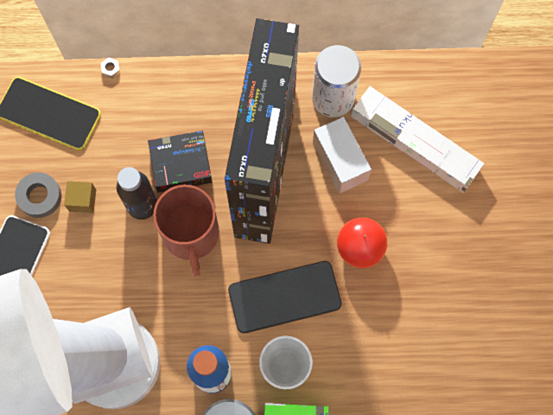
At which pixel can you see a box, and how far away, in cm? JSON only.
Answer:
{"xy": [341, 155], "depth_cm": 136.2}

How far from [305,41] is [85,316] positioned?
97.1 cm

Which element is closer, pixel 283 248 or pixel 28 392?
pixel 28 392

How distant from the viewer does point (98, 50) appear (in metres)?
2.102

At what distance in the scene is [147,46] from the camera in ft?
6.855

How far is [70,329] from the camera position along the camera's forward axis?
84.0 centimetres

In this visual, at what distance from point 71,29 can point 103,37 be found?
7.4cm

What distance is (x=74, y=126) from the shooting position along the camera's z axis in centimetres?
142.3

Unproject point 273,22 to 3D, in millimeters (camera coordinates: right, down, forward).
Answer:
(-4, -229, 1158)

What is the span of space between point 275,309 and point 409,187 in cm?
27.4

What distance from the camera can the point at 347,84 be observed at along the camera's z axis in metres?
1.322

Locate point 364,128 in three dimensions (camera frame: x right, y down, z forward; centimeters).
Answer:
(13.4, -12.1, 143.2)

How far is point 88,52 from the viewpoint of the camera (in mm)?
2109

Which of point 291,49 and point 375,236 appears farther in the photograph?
point 375,236

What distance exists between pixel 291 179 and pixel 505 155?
1.073ft

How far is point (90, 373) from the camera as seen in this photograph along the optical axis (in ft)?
2.944

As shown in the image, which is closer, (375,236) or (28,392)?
(28,392)

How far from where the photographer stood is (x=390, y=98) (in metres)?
1.445
